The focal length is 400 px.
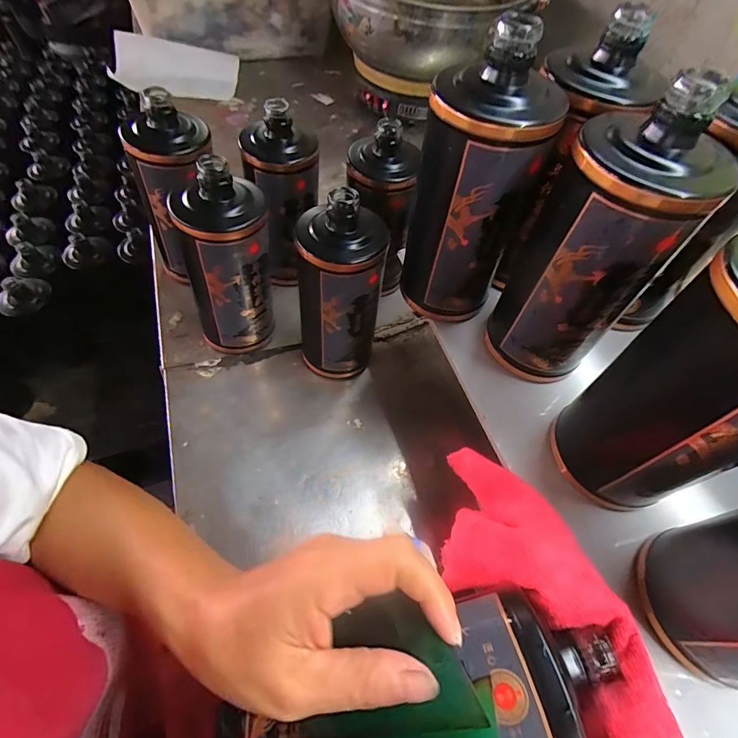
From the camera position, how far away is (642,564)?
245 millimetres

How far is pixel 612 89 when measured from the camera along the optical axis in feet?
0.835

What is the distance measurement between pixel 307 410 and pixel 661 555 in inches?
12.06

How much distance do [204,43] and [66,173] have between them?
40.2 centimetres

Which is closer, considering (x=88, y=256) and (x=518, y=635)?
(x=518, y=635)

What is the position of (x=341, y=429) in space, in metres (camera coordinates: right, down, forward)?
(-0.028, 0.062, 0.416)

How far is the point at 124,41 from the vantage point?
2.696ft

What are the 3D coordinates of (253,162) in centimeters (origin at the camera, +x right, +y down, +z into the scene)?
(-11.2, -20.0, 38.7)

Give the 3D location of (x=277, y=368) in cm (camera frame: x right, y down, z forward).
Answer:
(-10.2, -0.2, 44.9)

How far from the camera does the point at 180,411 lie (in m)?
0.407

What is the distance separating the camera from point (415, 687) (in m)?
0.165

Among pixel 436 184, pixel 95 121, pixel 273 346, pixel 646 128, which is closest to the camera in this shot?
pixel 646 128

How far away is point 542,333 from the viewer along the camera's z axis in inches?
11.00

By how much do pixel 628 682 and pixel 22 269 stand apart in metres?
0.952

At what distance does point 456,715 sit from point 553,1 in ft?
2.784

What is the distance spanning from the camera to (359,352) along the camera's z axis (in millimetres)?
421

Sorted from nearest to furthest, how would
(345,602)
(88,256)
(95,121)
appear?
1. (345,602)
2. (88,256)
3. (95,121)

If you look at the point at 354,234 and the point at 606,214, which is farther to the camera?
the point at 354,234

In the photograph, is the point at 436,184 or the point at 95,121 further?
the point at 95,121

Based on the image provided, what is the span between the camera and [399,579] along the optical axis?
170 mm

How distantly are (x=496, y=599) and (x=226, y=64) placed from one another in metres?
0.978

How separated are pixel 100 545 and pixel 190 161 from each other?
32.9cm

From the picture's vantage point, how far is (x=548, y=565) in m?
0.222
